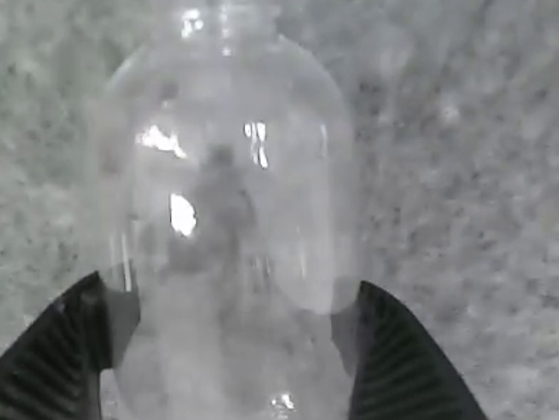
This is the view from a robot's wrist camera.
(1) Need depth of the spot at pixel (448, 319) from the camera.
A) 0.144 meters B) 0.660 meters C) 0.308 meters D) 1.414 meters
Solution: A
(2) Work out how far the spot at pixel (123, 117) is from the camera's viewpoint.
A) 0.283 meters B) 0.073 meters C) 0.181 meters D) 0.115 meters
Solution: D
(3) Tell me how far into the scene the spot at pixel (421, 396) sits, measured from the camera.
A) 0.098 meters B) 0.438 meters C) 0.047 meters D) 0.207 meters
Solution: A
(4) From where this photo was taken, how far away is the spot at pixel (444, 7)?
A) 0.074 meters B) 0.116 meters
Solution: B
(5) Would you say the spot at pixel (363, 74) sits under 0.3 meters away from the camera?
A) Yes B) No
Solution: A
